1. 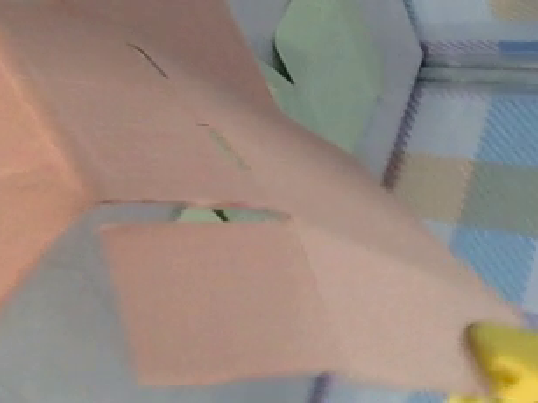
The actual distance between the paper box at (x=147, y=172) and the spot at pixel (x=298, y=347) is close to 49 millimetres.
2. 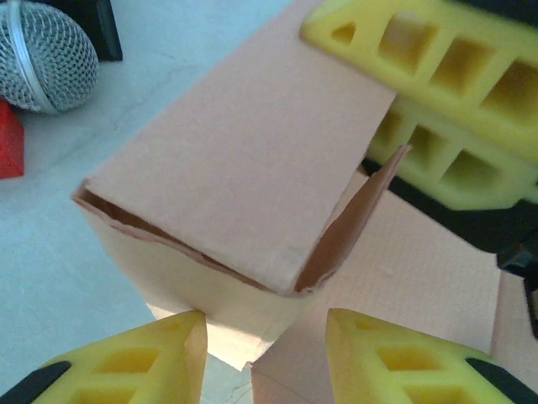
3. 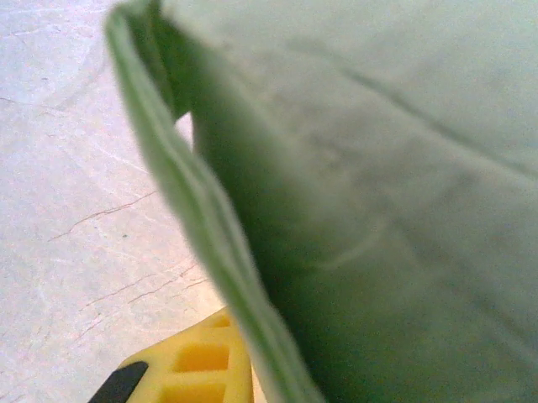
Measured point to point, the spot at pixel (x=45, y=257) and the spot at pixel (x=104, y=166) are 36 millimetres apart.
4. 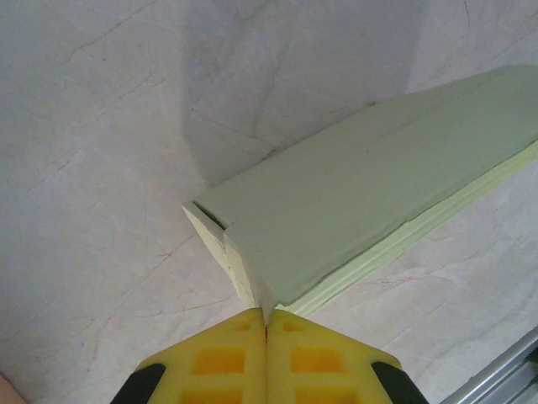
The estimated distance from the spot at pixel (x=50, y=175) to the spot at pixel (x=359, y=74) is 207 millimetres.
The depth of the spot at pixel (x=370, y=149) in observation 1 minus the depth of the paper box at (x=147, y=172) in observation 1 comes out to 645 millimetres.
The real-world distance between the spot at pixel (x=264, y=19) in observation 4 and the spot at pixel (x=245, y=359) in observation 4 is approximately 203 millimetres.
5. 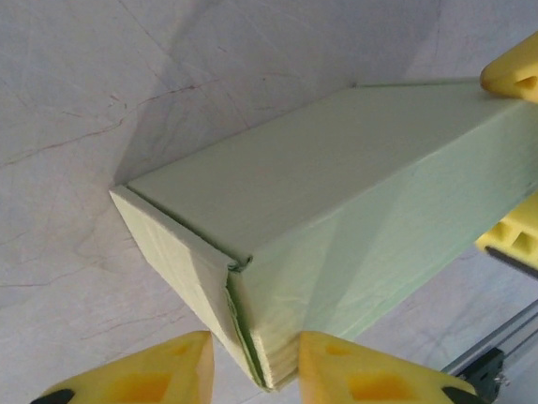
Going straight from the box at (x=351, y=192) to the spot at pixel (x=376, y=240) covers 17 millimetres.
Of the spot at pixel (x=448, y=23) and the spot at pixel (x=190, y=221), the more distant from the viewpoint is the spot at pixel (x=448, y=23).
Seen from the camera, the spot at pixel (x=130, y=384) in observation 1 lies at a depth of 476 millimetres.
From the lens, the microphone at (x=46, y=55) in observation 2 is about 146 millimetres away.
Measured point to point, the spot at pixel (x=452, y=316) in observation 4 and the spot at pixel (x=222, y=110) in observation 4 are 264 millimetres apart.
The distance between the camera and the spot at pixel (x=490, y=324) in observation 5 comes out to 412 millimetres.
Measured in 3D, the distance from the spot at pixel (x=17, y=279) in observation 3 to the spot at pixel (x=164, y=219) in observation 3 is 48 millimetres.
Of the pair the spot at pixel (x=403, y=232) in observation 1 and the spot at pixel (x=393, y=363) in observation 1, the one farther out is the spot at pixel (x=403, y=232) in observation 1.
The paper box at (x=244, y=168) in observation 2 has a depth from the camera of 60 millimetres.
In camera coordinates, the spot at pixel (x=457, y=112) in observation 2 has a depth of 64 millimetres.
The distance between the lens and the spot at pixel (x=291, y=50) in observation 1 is 582 millimetres.
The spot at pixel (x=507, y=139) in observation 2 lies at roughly 61 millimetres from the camera.
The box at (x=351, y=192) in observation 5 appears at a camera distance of 95 millimetres.
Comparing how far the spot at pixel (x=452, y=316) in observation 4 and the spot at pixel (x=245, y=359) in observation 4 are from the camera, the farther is the spot at pixel (x=452, y=316) in observation 4.
